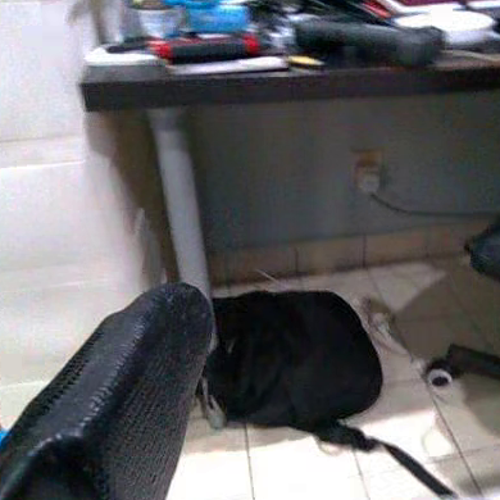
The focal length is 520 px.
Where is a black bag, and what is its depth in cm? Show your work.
Position in the image: (294, 362)
Opposite edges: (319, 439), (361, 321)
Apparent span = √((361 − 319)² + (439 − 321)²) = 125 px
Physical span ≈ 23.9 cm
Distance = focal length × physical span / apparent span = 520 × 23.9 / 125 = 99.4 cm
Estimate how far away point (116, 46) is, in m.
0.623
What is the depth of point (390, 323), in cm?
121.0
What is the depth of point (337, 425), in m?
0.956
